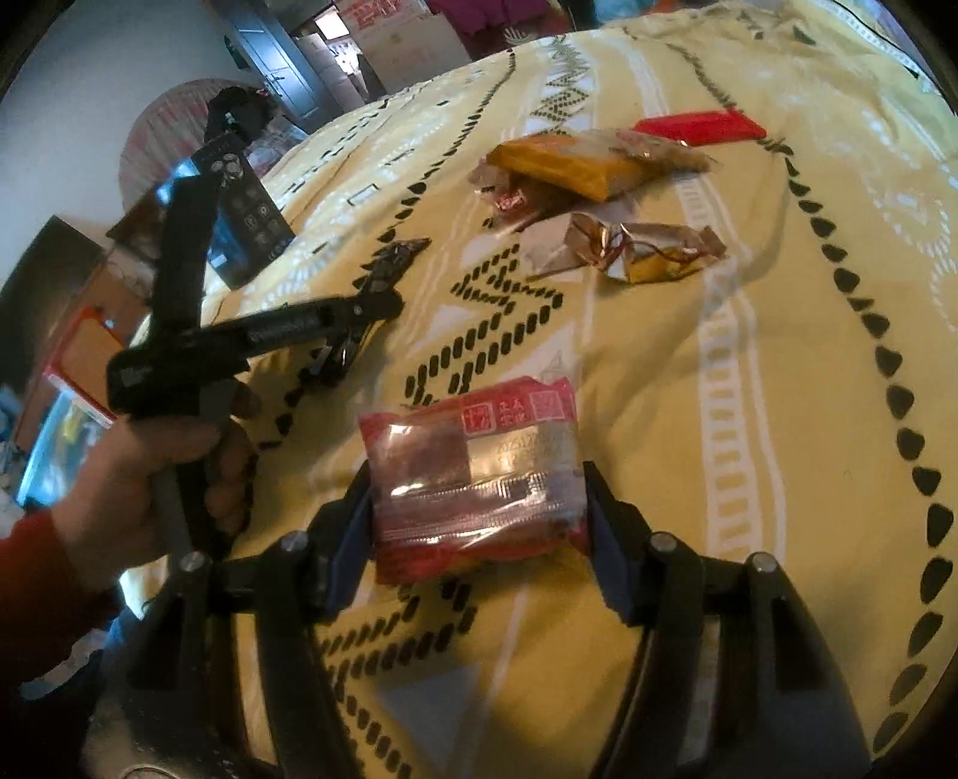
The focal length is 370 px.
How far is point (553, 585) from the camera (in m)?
0.097
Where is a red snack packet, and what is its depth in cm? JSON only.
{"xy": [473, 480], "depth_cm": 9.3}
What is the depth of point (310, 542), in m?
0.073
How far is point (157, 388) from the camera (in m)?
0.110
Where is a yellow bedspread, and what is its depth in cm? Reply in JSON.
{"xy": [749, 372], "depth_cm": 10.9}
